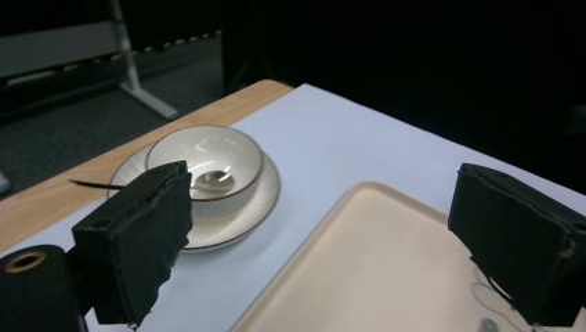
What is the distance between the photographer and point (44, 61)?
1345 mm

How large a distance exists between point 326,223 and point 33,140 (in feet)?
5.185

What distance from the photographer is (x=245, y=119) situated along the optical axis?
499 millimetres

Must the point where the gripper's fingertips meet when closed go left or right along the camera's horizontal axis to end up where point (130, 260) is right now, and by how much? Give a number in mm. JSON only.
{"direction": "left", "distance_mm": 45}

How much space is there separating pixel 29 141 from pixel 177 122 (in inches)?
50.61

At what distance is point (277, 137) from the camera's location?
18.46 inches

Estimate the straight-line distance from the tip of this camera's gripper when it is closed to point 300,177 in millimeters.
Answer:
290

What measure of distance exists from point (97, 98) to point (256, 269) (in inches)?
70.16

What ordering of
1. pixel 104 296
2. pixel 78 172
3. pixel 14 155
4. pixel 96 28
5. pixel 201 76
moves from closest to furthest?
pixel 104 296, pixel 78 172, pixel 14 155, pixel 96 28, pixel 201 76

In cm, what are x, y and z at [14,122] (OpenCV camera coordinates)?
(-133.5, -21.1, 142.8)

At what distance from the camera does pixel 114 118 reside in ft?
5.037

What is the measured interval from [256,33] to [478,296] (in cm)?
138.4

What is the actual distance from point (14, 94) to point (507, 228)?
2.167m

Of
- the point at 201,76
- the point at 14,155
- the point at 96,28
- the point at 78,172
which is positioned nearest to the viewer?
the point at 78,172

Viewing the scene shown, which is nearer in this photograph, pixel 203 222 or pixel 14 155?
pixel 203 222

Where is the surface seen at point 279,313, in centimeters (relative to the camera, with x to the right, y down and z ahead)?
(-1.1, 12.8, 26.0)

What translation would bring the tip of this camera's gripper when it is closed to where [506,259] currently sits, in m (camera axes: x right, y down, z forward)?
(0.044, 0.016, -0.039)

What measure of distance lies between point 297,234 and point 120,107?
1.638 m

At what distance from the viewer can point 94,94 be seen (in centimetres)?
168.3

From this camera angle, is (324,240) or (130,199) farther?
(324,240)

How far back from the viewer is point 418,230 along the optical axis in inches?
13.82

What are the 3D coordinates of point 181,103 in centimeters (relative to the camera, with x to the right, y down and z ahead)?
(-63.6, -36.2, 171.2)

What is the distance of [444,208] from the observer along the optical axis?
1.271ft

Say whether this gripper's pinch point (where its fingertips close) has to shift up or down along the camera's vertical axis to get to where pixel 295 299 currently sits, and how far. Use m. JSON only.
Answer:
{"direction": "down", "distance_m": 0.113}

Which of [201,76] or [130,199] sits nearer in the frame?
[130,199]

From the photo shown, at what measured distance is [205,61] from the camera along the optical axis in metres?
2.177

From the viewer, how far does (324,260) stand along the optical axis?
306 millimetres
